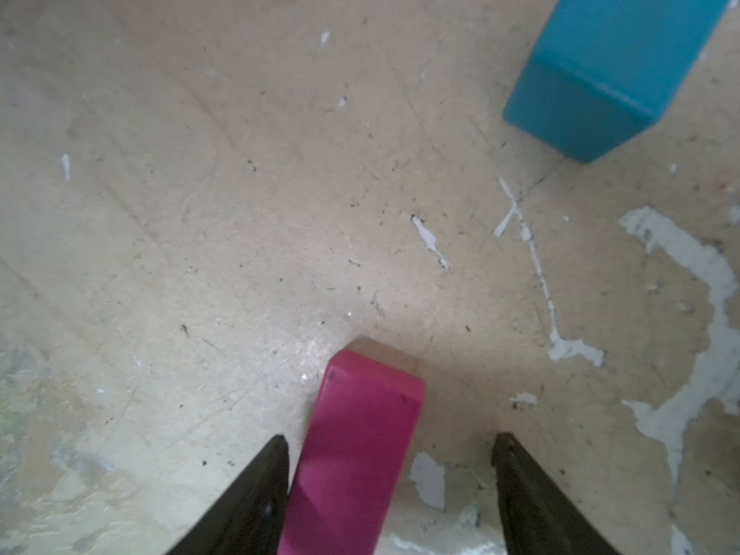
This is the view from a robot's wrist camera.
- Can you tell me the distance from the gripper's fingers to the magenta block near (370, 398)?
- About 22 mm.
